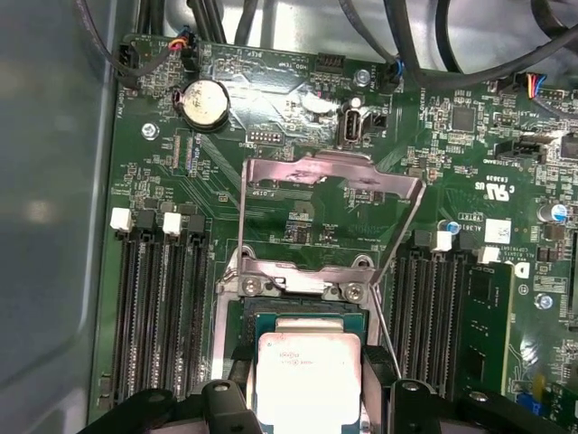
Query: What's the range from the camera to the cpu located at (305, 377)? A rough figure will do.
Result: About 0.14 metres
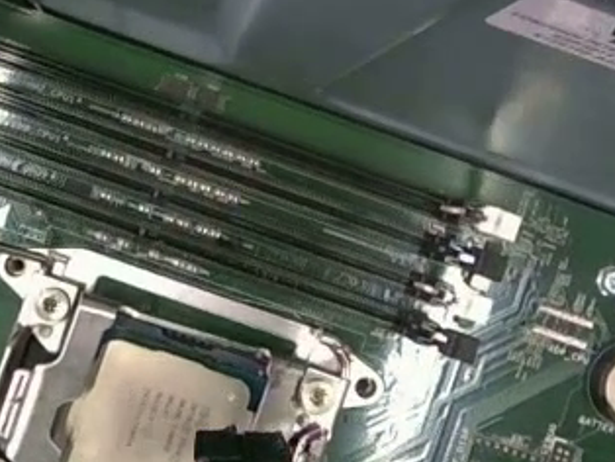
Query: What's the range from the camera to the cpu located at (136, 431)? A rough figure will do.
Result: About 0.19 metres
